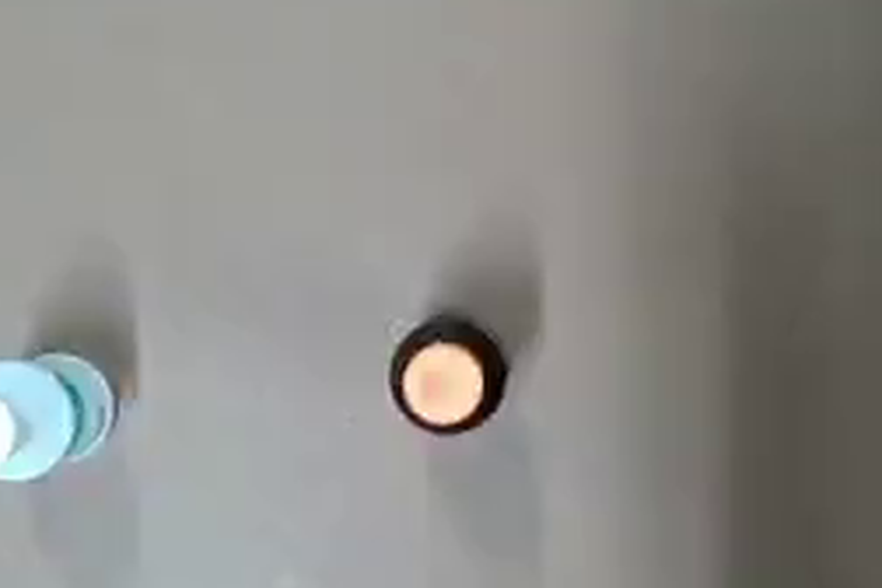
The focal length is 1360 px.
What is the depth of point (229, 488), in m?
0.592
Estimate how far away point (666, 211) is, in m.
0.592
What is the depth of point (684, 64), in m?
0.589
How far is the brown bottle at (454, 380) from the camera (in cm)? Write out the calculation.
True size ≈ 4.4 cm
Endpoints: (407, 334), (489, 415)
Apparent size = √((489 - 407)² + (415 - 334)²) = 115 px
Depth = focal length · true size / apparent size = 1360 · 4.4 / 115 = 52.0 cm
